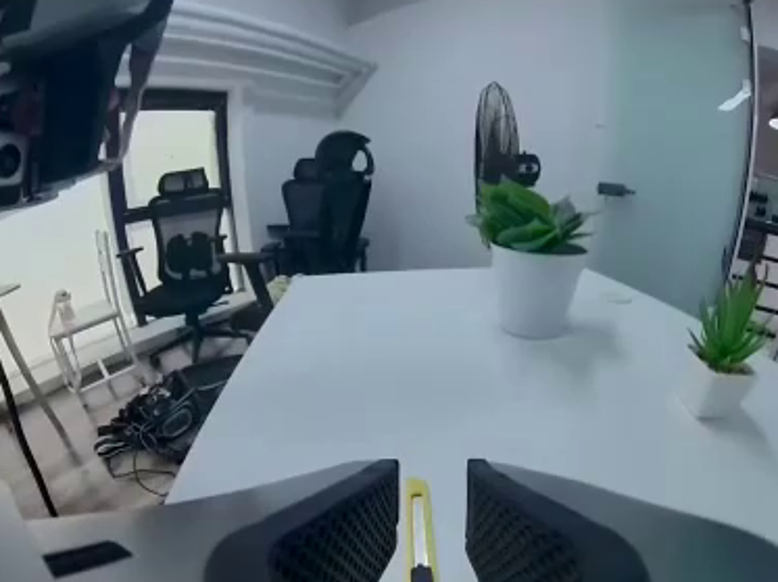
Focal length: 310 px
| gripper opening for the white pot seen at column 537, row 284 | 8 centimetres |
